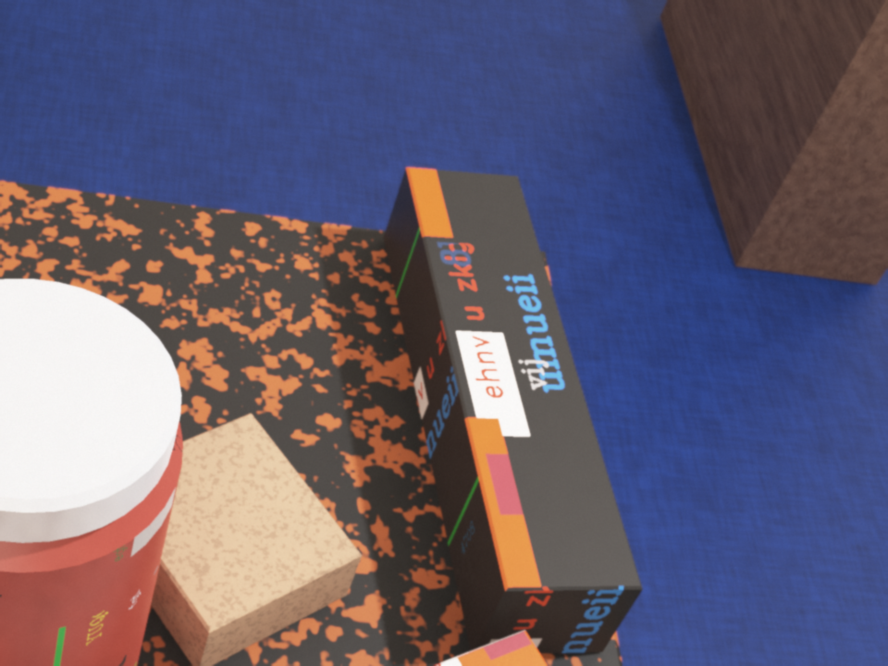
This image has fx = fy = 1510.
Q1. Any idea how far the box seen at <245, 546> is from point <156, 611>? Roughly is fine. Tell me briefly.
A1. Best guess: 33 mm.

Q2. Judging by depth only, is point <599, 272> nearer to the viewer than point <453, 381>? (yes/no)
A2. No.

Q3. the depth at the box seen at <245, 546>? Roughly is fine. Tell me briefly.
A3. Its depth is about 445 mm.

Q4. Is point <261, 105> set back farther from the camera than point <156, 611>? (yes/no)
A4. Yes.

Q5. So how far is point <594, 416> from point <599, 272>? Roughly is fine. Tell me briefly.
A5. Straight line: 219 mm.

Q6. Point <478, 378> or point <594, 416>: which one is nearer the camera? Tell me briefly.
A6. That would be point <478, 378>.

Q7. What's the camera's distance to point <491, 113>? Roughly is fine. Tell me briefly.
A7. Roughly 1859 mm from the viewpoint.

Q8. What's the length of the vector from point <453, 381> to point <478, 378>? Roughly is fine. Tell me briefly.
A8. Around 8 mm, point to point.

